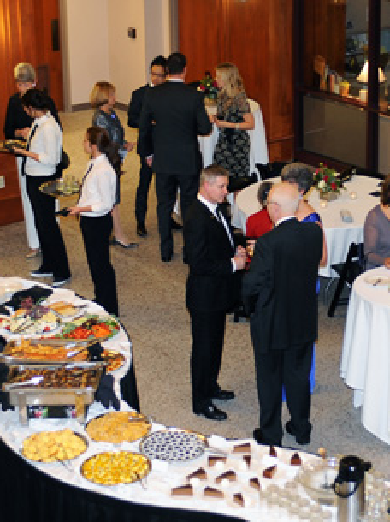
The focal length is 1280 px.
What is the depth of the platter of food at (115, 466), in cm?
596.5
